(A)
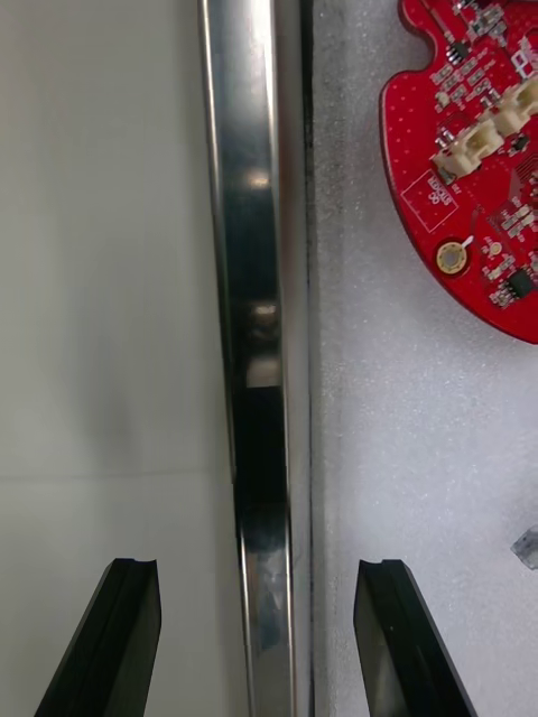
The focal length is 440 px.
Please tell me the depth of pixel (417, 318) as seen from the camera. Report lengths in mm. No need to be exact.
104 millimeters
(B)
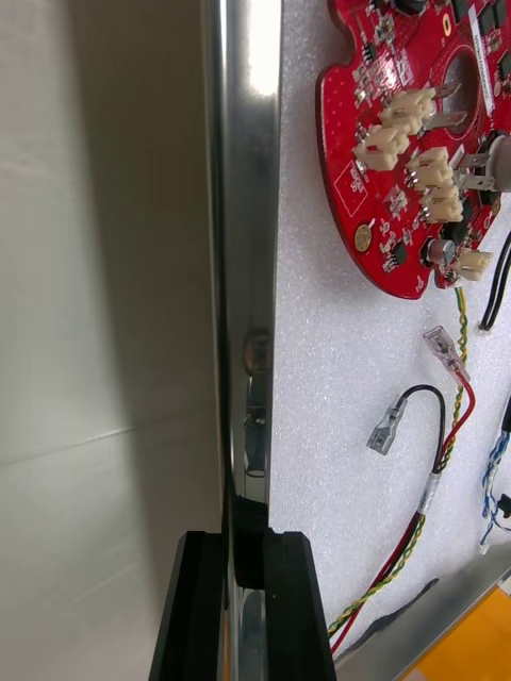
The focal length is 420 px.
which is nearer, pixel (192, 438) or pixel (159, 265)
pixel (159, 265)
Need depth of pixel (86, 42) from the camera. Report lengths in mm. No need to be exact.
80 millimeters
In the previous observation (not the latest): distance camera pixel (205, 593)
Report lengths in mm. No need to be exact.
135 millimeters
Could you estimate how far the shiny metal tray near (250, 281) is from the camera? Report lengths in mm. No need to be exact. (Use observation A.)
78 millimeters
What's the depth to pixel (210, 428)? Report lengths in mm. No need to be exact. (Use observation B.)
136 millimeters
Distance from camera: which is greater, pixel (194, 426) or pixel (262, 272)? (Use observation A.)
pixel (194, 426)
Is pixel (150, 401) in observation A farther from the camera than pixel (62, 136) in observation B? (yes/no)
yes
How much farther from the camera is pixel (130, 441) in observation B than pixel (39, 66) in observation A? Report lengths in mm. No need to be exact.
30 millimeters
